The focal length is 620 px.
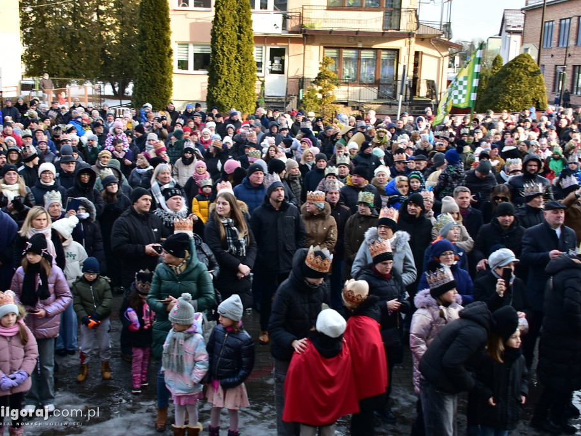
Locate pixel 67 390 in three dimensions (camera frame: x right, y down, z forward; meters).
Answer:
(-2.36, 1.82, 6.55)

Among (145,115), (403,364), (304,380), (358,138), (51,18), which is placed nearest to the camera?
(304,380)

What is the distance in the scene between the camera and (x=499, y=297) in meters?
5.45

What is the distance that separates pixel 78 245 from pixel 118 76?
121 feet

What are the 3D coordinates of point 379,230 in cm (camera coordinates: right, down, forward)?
(97, 14, 679)

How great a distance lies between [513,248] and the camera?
7570 millimetres

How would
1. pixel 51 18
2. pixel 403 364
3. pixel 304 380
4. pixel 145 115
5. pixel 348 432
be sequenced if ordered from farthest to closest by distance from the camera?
pixel 51 18
pixel 145 115
pixel 403 364
pixel 348 432
pixel 304 380

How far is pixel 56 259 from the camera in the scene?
23.1 feet

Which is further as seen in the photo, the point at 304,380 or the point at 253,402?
the point at 253,402

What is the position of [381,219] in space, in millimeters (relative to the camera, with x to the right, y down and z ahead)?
(996, 17, 6801)

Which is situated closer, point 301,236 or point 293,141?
point 301,236

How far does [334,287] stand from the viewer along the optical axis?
9.07m

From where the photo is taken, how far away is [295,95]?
109 ft

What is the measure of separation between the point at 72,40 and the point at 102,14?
109 inches

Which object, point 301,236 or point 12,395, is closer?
point 12,395

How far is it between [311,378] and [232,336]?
95 cm

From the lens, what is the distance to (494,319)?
198 inches

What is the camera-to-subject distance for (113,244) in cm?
732

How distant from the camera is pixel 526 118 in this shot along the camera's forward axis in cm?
2326

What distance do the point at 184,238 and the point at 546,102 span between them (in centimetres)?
2732

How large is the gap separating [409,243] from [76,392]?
4179 mm

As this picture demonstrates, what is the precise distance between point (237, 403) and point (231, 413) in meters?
0.14

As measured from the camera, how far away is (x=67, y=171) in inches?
374
